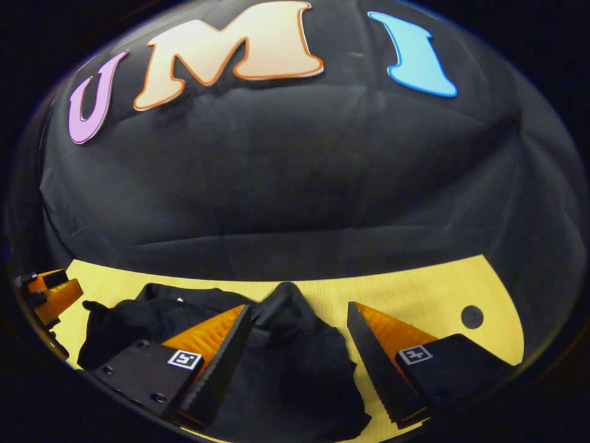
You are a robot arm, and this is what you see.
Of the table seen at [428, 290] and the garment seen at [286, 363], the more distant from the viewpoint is the table.
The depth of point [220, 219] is 41.9 centimetres.
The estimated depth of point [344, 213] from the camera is 42.3 centimetres.
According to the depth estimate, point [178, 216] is 40.8 centimetres from the camera.
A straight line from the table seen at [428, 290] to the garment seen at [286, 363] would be 23.4 centimetres long.
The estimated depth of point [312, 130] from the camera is 32.3 centimetres.
